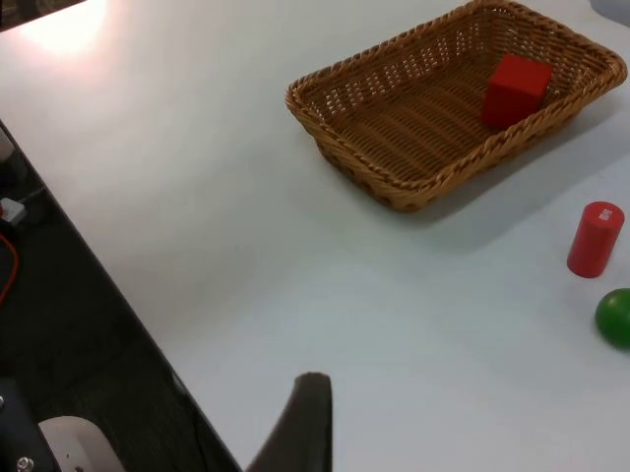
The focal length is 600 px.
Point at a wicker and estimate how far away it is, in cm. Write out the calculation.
Location: (390, 113)
Edges: (328, 161), (567, 28)
Size in pixels = sqrt((567 - 328)^2 + (161 - 28)^2) = 274 px
Real size ≈ 28.2 cm
Distance from the camera = focal length * real size / size in pixels = 600 * 28.2 / 274 = 61.8 cm
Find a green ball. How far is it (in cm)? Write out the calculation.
Location: (613, 309)
Edges: (612, 291), (612, 344)
Size in pixels = 344 - 291 = 53 px
Real size ≈ 3.8 cm
Distance from the camera = focal length * real size / size in pixels = 600 * 3.8 / 53 = 43.0 cm
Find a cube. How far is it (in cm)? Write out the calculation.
Location: (517, 88)
Edges: (488, 85), (541, 102)
Size in pixels = sqrt((541 - 488)^2 + (102 - 85)^2) = 56 px
Real size ≈ 5.0 cm
Distance from the camera = focal length * real size / size in pixels = 600 * 5.0 / 56 = 53.6 cm
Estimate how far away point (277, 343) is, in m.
0.460
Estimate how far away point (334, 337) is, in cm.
46.1
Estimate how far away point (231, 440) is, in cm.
41.0
